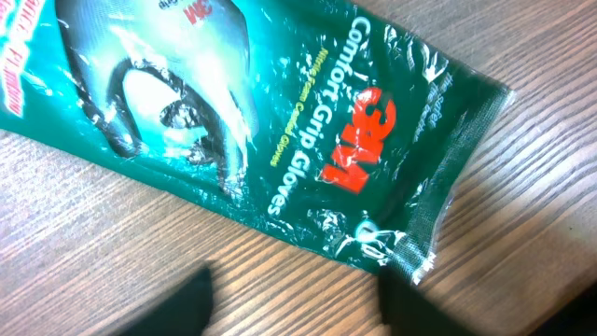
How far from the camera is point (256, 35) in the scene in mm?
141

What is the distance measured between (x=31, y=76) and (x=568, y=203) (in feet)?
1.179

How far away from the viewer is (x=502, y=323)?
0.833ft

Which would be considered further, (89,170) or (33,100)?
(89,170)

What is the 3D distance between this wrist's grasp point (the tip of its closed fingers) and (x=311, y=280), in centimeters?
11.7

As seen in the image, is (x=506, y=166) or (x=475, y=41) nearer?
(x=475, y=41)

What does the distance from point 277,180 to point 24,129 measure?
0.117 metres

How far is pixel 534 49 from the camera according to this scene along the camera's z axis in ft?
0.693

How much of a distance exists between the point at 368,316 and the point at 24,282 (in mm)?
214

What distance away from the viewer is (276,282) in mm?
198

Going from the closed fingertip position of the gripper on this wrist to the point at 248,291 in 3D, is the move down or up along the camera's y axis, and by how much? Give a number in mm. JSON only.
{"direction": "down", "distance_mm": 46}

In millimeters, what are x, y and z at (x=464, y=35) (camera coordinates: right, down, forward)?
(108, -87, 197)

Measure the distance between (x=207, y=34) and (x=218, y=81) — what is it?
21 millimetres

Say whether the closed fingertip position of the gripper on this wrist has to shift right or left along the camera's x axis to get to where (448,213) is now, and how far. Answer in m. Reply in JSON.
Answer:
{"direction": "right", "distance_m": 0.109}

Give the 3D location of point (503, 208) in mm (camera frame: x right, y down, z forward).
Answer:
(157, 31, 231)

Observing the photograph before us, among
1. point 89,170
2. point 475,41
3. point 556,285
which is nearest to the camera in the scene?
point 89,170

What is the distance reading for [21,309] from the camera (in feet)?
0.546

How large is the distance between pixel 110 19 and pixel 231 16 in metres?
0.050

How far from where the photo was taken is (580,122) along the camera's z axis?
0.233 metres

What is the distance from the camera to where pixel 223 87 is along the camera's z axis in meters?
0.140

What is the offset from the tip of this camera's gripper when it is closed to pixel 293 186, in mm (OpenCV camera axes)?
(-2, -24, 65)

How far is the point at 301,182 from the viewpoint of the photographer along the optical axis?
16.1 centimetres

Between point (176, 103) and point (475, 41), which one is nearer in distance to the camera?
point (176, 103)

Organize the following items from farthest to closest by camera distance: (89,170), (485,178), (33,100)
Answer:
(485,178) → (89,170) → (33,100)

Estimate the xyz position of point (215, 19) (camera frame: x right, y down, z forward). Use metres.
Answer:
(-0.038, -0.067, 0.135)

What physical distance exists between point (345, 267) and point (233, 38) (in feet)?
0.517

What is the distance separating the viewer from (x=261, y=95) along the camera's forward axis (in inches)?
5.71
